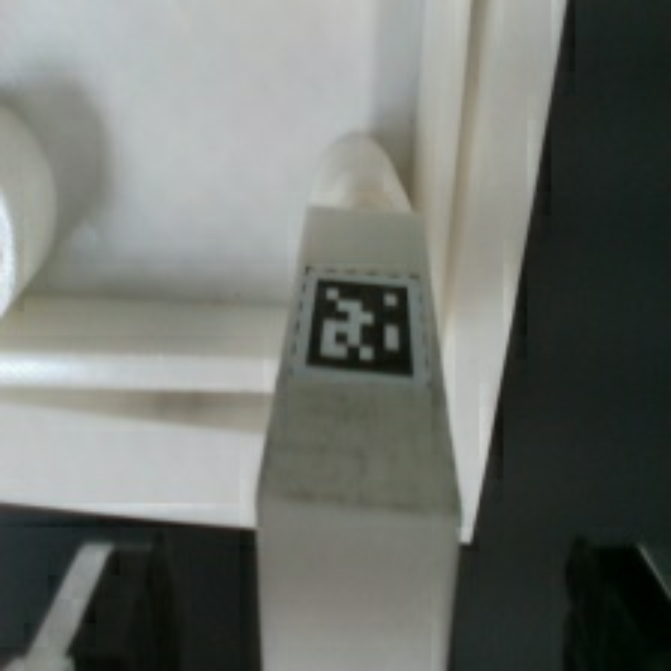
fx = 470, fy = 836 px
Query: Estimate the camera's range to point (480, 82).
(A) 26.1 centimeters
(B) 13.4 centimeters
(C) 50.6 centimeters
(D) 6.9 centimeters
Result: B
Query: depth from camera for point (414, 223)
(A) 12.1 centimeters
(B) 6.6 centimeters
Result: A
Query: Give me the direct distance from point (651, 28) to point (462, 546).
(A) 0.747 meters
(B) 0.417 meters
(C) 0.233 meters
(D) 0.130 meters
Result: D
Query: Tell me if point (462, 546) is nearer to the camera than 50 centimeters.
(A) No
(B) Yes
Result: B
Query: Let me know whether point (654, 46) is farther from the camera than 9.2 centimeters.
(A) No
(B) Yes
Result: B
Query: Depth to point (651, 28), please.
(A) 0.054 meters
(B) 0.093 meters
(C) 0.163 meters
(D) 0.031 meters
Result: C
